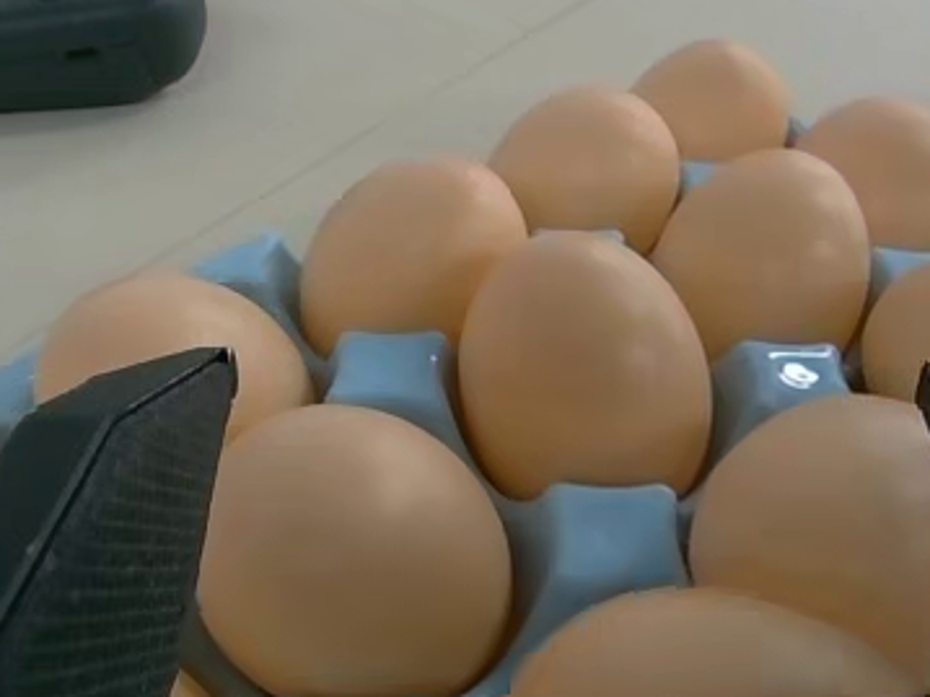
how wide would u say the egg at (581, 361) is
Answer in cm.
Looks like 3.8 cm.
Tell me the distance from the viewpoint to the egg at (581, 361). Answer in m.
Its depth is about 0.147 m.
